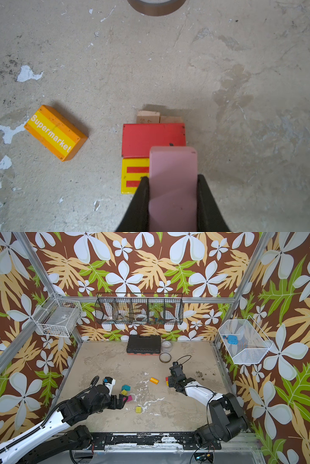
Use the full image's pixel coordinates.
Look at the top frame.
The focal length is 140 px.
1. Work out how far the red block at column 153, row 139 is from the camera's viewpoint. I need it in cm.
~13.4 cm
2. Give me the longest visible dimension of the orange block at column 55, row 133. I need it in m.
~0.060 m
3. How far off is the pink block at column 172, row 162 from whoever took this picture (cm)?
~8.7 cm
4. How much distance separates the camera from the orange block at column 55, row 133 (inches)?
~5.9 in
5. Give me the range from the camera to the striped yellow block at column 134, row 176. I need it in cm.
~12.8 cm
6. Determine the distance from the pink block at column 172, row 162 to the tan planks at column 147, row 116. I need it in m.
~0.074 m
